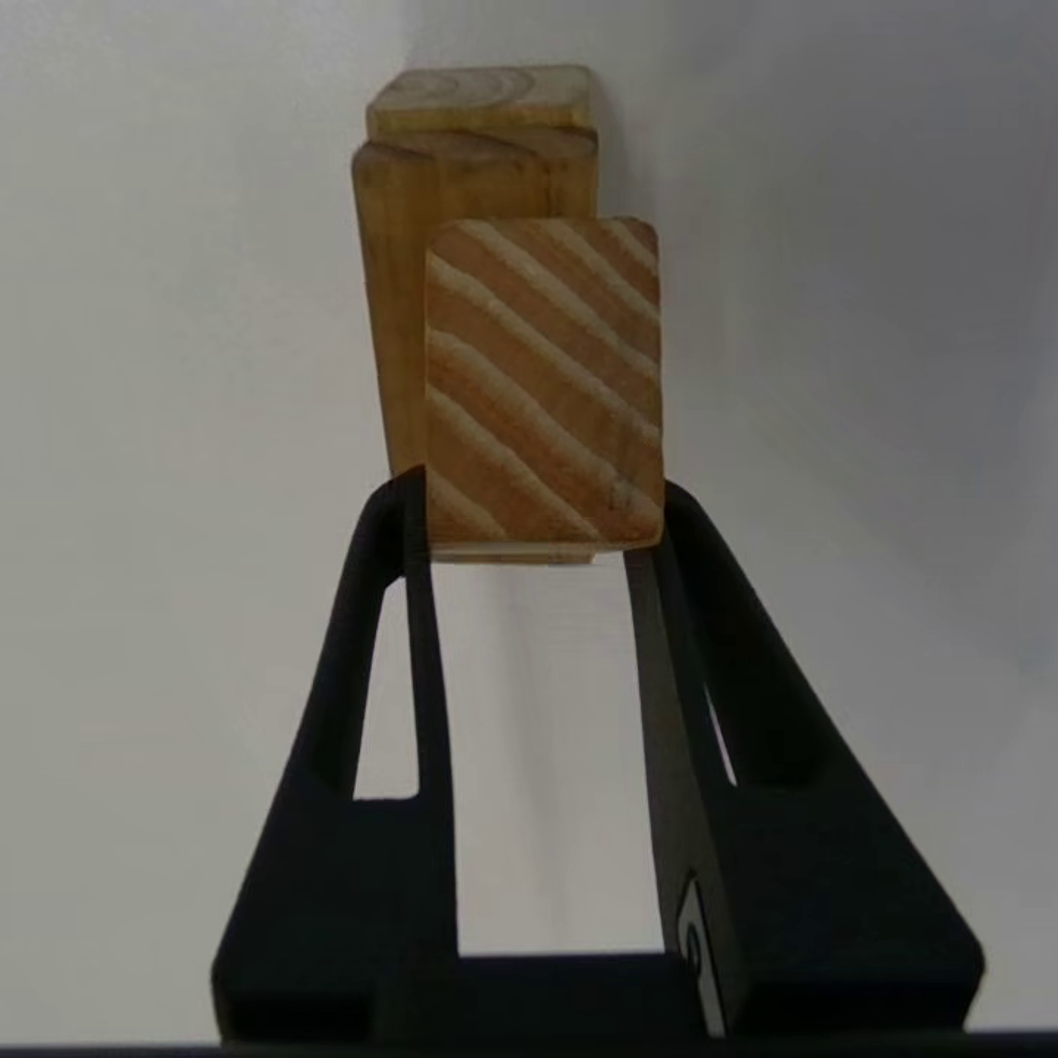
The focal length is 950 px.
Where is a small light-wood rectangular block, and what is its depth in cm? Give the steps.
Pixel: (542, 387)
Endpoints: (539, 220), (546, 555)
Apparent span = sqrt((546 - 539)^2 + (555 - 220)^2) = 335 px
Actual span: about 3.4 cm
Distance from the camera = focal length * actual span / apparent span = 950 * 3.4 / 335 = 9.6 cm
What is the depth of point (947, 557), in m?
0.180
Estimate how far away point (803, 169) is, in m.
0.144
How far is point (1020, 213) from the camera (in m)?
0.143
